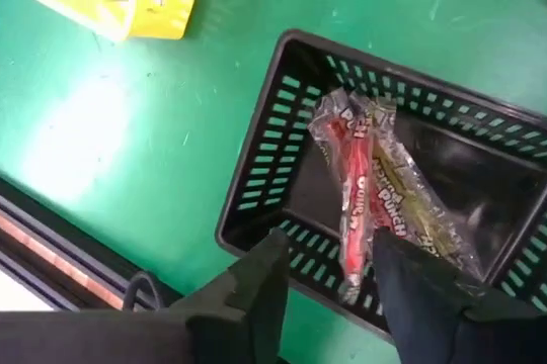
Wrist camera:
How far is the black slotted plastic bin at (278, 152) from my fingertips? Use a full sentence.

The gap from the gripper tips to the black slotted plastic bin at (278, 152) is around 7.7 cm.

